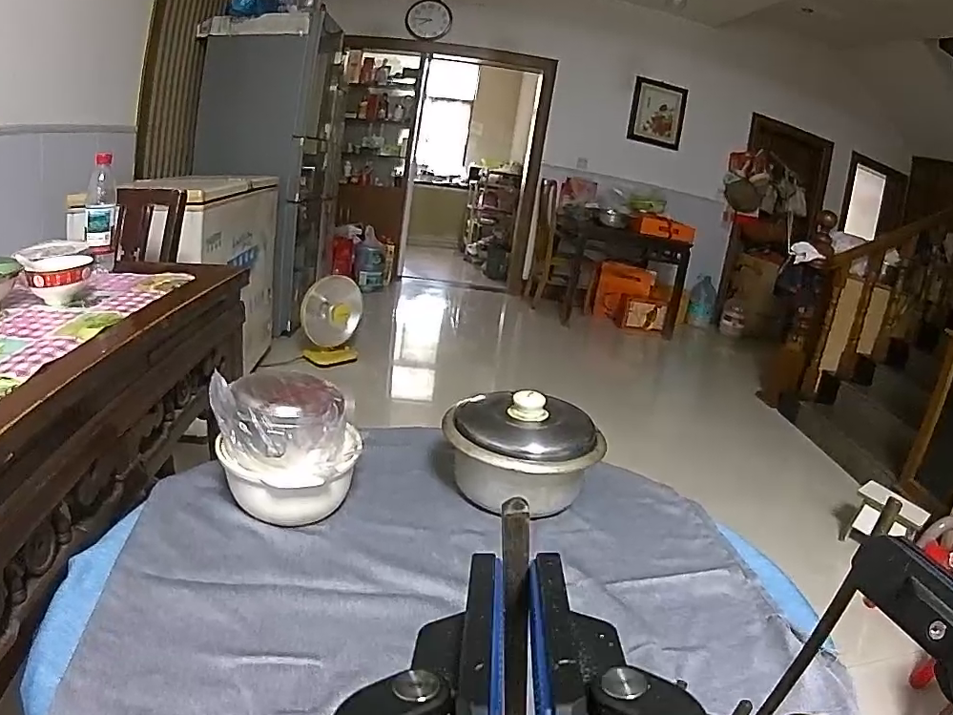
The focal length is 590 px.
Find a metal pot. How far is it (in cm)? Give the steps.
Position in the image: (530, 447)
Edges: (454, 470), (600, 433)
Apparent span = sqrt((600 - 454)^2 + (470 - 433)^2) = 151 px
Real span: about 19.8 cm
Depth = focal length * real span / apparent span = 590 * 19.8 / 151 = 77.4 cm
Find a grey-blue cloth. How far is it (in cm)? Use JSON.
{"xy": [217, 615], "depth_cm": 50.8}
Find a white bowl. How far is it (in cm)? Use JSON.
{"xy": [297, 503], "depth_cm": 64.1}
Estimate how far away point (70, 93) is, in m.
1.397
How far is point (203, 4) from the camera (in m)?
2.194
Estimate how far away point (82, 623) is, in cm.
43.7
